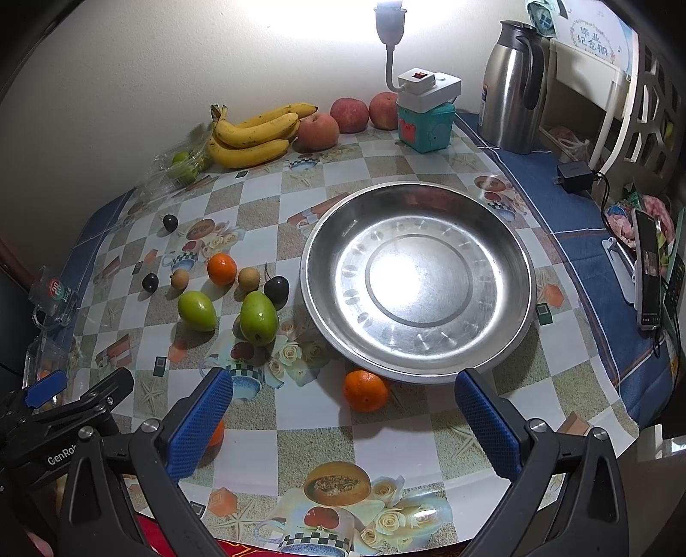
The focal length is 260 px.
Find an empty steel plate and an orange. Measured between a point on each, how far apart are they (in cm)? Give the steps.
Empty steel plate: at (506, 240), depth ≈ 24.4 cm
Orange: at (365, 390), depth ≈ 18.5 cm
Gap across the image ≈ 20.9 cm
Depth gap = 24.4 - 18.5 = 5.9 cm
Total distance = sqrt(gap across the image^2 + depth gap^2) = sqrt(20.9^2 + 5.9^2) = 21.7 cm
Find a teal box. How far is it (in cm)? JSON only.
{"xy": [425, 122], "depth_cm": 32.4}
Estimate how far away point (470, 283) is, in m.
0.25
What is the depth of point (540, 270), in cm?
24.5
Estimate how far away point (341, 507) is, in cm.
15.5
